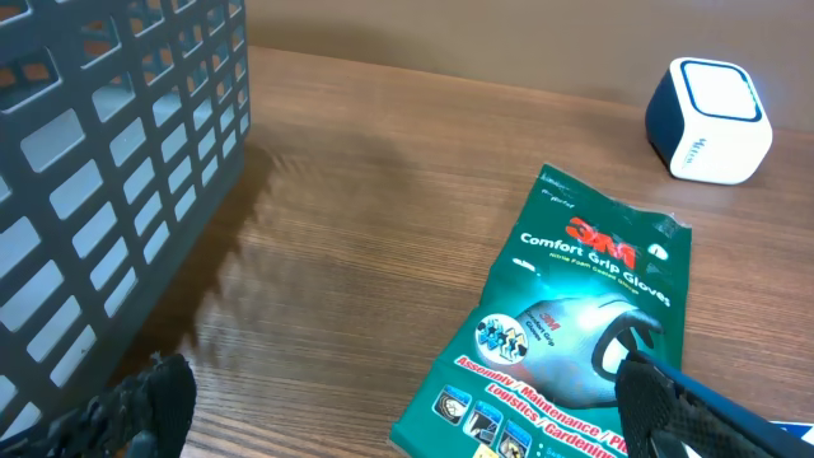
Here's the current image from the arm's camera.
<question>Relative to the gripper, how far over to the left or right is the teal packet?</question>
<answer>11.7 cm to the right</answer>
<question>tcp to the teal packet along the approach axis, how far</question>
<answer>15.5 cm</answer>
